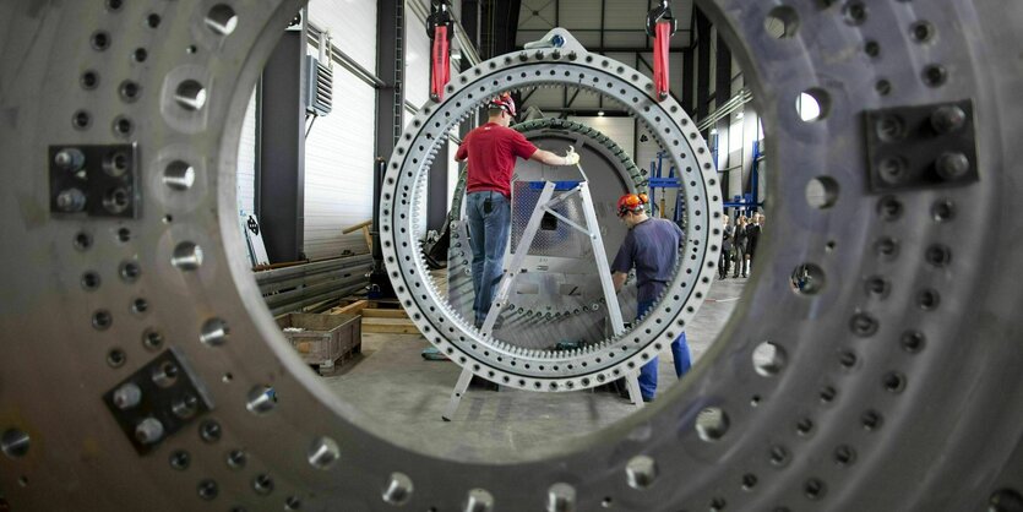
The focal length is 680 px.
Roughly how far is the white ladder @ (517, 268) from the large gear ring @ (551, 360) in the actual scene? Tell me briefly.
The Euclidean distance from the white ladder @ (517, 268) to the large gear ring @ (551, 360) measures 880 mm.
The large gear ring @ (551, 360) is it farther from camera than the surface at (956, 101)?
Yes
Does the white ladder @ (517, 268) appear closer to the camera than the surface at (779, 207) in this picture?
No
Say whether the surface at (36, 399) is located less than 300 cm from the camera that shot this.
Yes
